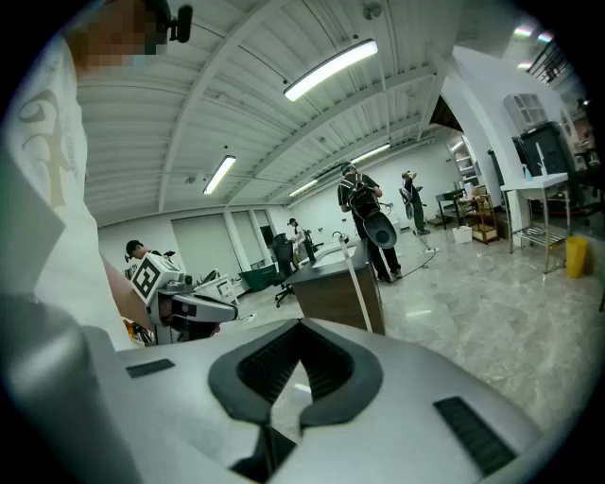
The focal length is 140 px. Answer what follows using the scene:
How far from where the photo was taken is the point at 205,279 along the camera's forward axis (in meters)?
2.75

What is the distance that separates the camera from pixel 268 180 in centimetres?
346.8

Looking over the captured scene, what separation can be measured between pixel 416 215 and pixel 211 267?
544.4 cm

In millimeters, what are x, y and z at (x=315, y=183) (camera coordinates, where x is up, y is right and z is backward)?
(2166, 412, -4660)

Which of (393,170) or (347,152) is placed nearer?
(347,152)

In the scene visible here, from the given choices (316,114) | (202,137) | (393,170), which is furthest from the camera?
(393,170)

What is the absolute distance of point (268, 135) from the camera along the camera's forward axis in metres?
2.11

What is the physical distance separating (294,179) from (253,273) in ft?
10.08

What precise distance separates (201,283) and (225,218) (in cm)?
197.7

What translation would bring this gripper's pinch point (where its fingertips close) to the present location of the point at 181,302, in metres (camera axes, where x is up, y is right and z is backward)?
(-0.035, -0.183, -0.070)

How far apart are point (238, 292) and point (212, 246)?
55.91 inches

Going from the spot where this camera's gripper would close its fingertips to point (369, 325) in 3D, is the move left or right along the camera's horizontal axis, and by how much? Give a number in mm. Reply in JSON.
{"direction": "right", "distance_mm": 315}

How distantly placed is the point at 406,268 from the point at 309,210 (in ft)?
12.77

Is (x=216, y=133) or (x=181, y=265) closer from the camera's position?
(x=216, y=133)

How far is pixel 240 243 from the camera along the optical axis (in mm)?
4039

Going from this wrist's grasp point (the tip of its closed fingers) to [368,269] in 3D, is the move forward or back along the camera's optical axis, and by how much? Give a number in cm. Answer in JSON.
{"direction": "forward", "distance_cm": 53.6}

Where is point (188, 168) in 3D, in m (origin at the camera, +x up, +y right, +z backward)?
(1.373, -2.008, -1.927)

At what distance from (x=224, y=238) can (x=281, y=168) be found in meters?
2.46

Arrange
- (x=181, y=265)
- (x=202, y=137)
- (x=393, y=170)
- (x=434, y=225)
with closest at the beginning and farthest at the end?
(x=202, y=137), (x=181, y=265), (x=434, y=225), (x=393, y=170)

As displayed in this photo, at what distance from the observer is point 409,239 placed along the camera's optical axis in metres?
3.08

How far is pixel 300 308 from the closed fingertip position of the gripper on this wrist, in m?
2.08

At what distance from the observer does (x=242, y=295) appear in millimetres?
3662

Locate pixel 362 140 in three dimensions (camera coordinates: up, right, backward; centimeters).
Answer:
(276.2, 153.3, -304.8)

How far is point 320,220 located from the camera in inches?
198.16

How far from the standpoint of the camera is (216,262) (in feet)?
11.20

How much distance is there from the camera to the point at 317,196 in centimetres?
490.7
